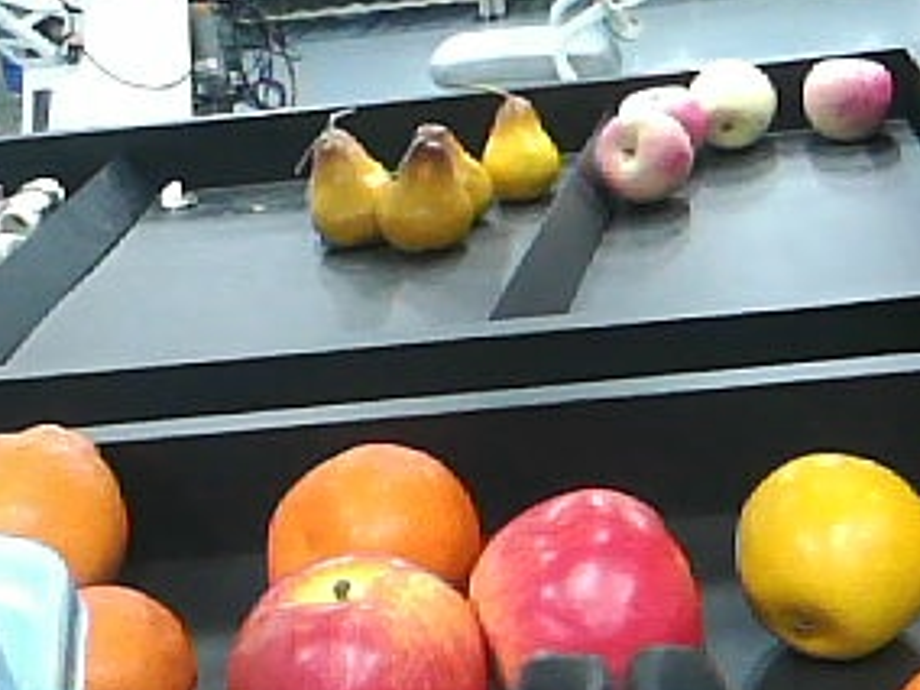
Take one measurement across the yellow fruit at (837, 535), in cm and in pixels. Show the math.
Actual size ≈ 8.1 cm
Edges: (837, 455), (837, 655)
Size in pixels = 655 - 455 = 200 px
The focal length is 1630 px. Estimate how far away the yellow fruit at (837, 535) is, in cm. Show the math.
Depth = focal length · actual size / size in pixels = 1630 · 8.1 / 200 = 66.0 cm
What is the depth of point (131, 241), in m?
1.43
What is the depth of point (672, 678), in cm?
11.4
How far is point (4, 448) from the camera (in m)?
0.77
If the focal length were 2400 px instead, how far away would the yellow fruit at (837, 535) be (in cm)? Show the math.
Depth = focal length · actual size / size in pixels = 2400 · 8.1 / 200 = 97.2 cm
